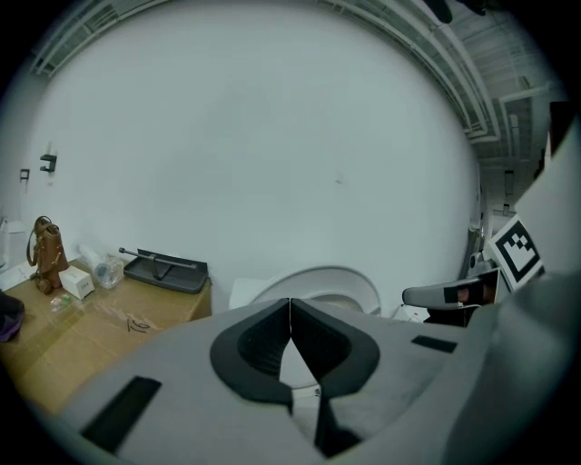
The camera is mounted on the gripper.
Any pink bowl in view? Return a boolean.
false
Between pixel (315, 305) and pixel (337, 170), which is at greater depth?
pixel (337, 170)
How much farther from the viewer is pixel (340, 187) than the seat near (318, 280)? Measure in cm.
21.0 cm
